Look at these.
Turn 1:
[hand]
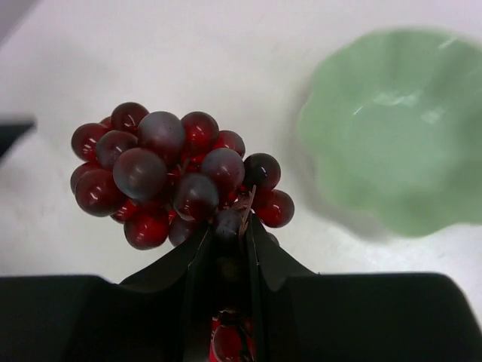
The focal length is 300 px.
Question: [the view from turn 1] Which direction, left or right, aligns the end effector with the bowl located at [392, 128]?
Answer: right

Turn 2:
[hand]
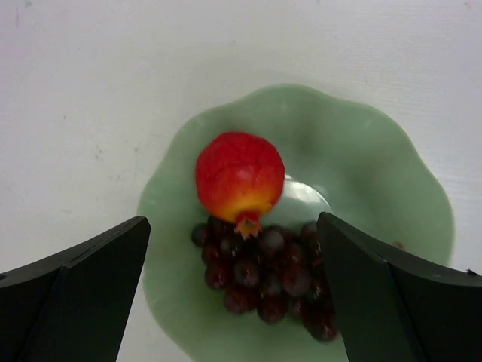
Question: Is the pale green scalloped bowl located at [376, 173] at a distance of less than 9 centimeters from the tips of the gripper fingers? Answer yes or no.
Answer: no

